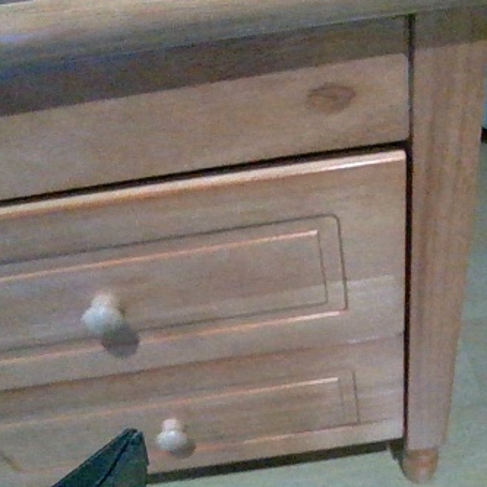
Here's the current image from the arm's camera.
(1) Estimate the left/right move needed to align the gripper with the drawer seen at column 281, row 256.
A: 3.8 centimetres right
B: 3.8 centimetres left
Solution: B: 3.8 centimetres left
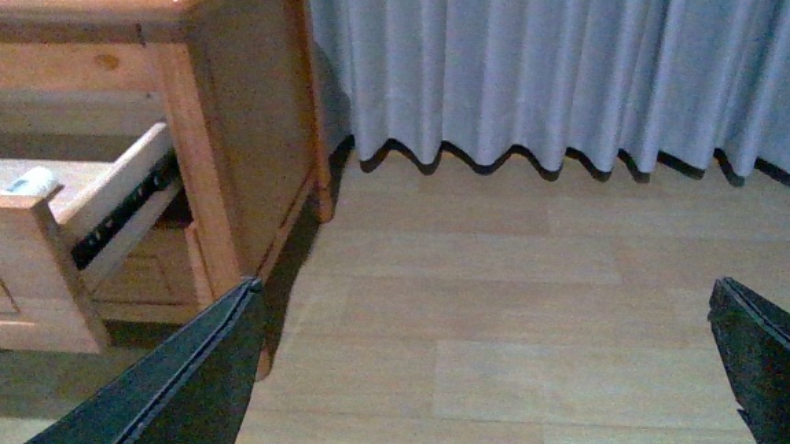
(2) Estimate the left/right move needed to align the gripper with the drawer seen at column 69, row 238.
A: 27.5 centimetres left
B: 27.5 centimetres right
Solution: A: 27.5 centimetres left
